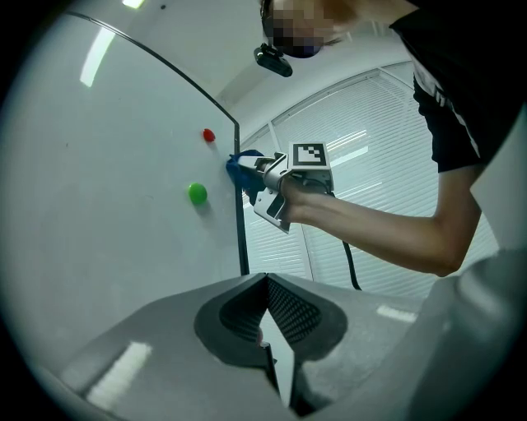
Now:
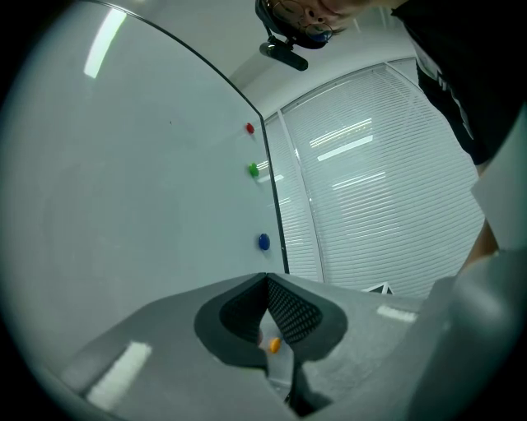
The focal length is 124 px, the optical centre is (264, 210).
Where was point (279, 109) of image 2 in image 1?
[270, 121]
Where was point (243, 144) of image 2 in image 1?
[198, 148]
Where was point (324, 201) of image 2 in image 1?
hidden
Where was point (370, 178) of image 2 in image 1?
[367, 189]
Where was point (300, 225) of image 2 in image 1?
[291, 245]
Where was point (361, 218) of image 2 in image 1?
hidden
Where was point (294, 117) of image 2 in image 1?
[285, 129]
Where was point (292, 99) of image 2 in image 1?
[285, 110]
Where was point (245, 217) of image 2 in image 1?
[176, 252]
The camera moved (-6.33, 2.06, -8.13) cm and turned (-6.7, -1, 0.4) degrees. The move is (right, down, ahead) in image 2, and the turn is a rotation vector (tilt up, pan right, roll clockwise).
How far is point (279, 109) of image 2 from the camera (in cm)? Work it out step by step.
Same point in image 1: (270, 121)
Lens distortion: too large to triangulate
Depth ≈ 98.6 cm
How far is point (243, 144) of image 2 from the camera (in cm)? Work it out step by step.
Same point in image 1: (198, 148)
Lens distortion: too large to triangulate
Depth ≈ 25.2 cm
